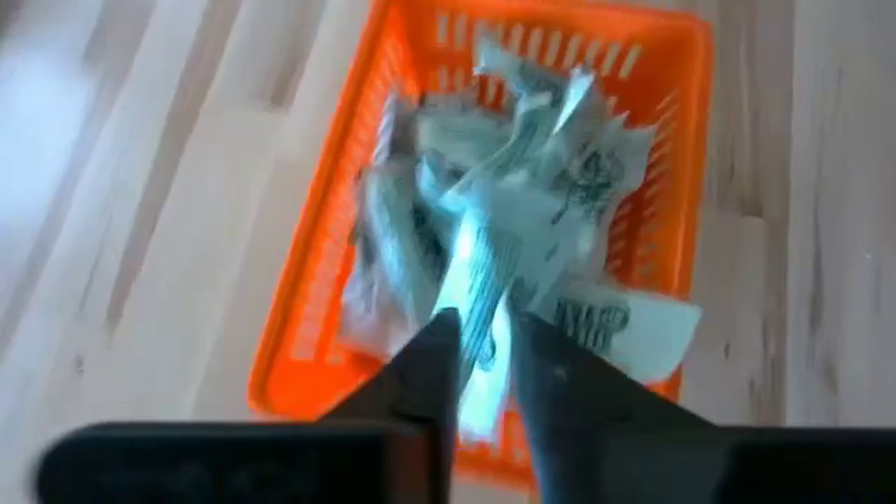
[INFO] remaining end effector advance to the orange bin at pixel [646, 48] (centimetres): 7.3
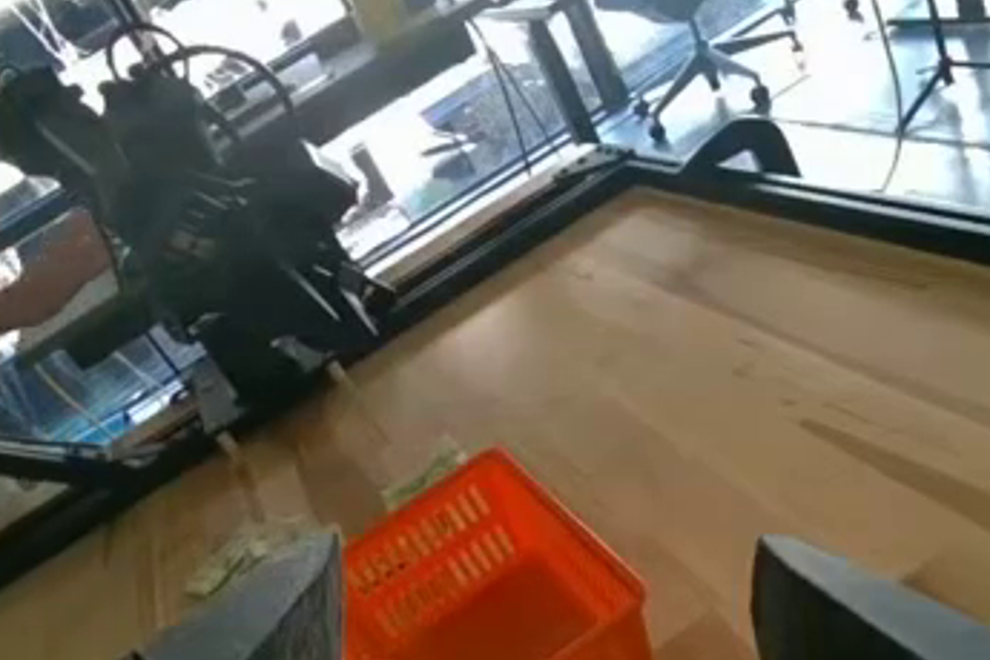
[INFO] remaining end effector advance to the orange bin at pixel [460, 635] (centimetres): 28.1
